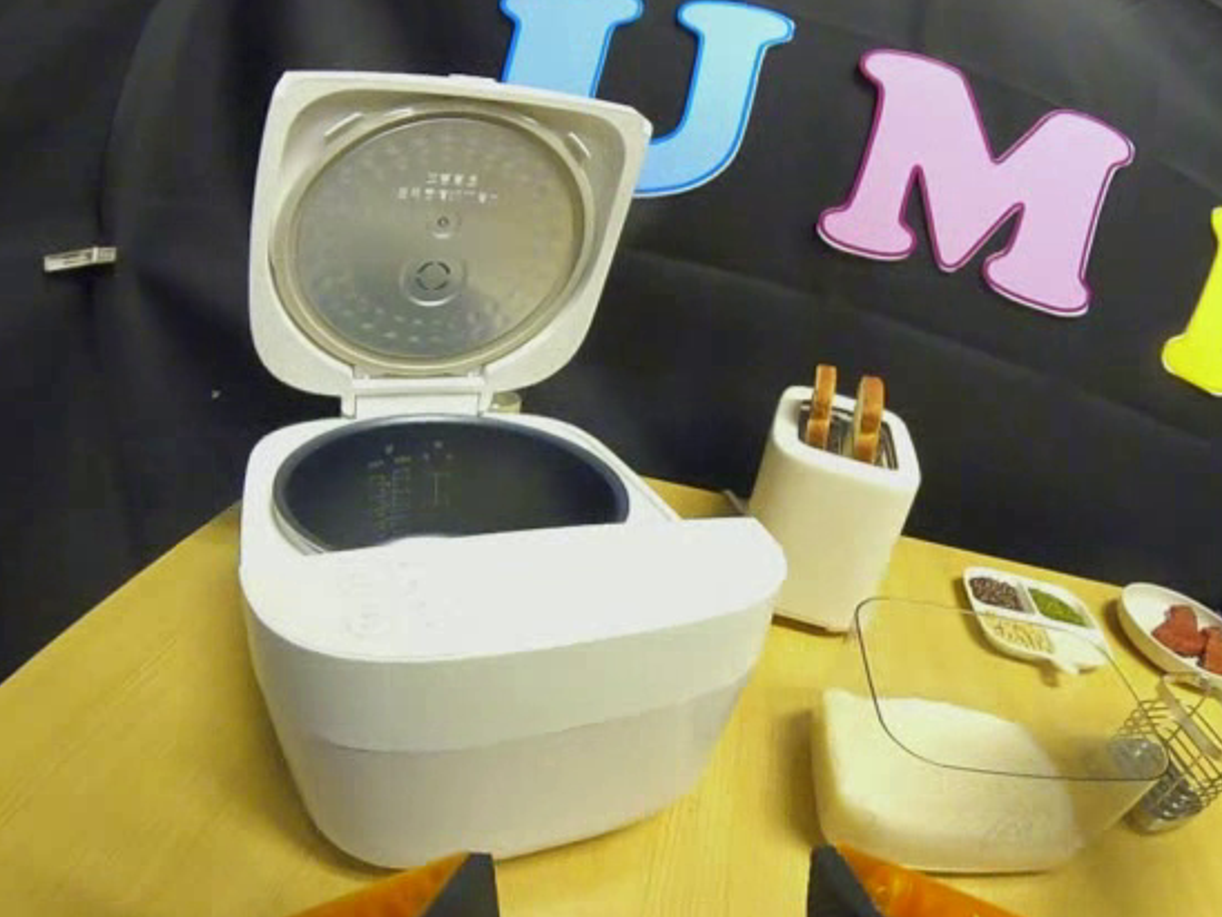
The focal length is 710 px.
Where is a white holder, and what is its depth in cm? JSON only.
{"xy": [832, 500], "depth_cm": 51.0}
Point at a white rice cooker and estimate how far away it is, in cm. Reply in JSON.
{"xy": [507, 630], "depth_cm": 23.4}
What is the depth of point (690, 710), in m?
0.29
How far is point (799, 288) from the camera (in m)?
0.69
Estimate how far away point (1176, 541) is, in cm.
73.3
